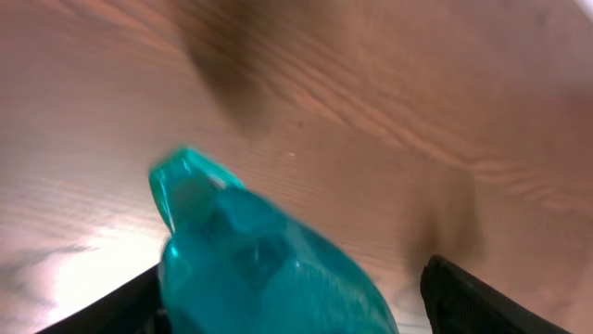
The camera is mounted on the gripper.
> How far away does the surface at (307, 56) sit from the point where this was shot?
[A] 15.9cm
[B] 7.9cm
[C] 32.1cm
C
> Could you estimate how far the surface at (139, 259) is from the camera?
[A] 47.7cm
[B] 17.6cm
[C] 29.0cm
C
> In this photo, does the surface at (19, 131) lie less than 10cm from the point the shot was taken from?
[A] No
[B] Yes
A
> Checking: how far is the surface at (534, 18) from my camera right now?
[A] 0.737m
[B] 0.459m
B
